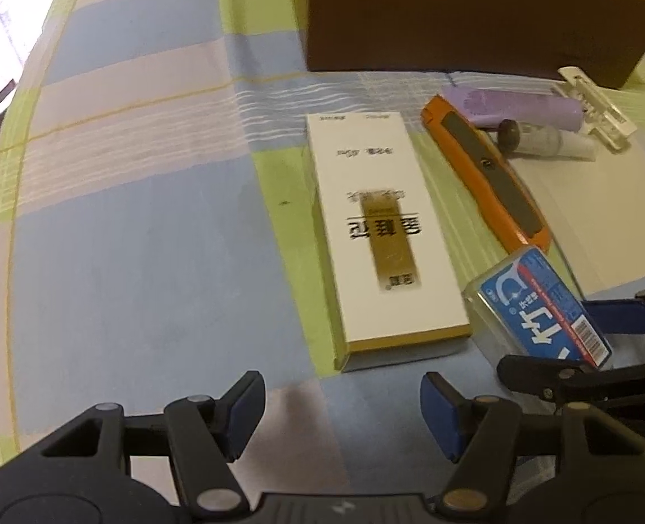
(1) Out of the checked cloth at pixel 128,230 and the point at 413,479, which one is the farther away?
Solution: The checked cloth at pixel 128,230
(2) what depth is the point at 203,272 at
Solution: 8.9 in
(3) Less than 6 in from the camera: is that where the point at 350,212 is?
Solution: No
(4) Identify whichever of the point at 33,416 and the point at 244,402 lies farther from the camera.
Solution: The point at 33,416
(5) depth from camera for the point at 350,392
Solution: 7.9 in
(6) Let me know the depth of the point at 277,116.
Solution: 11.1 in
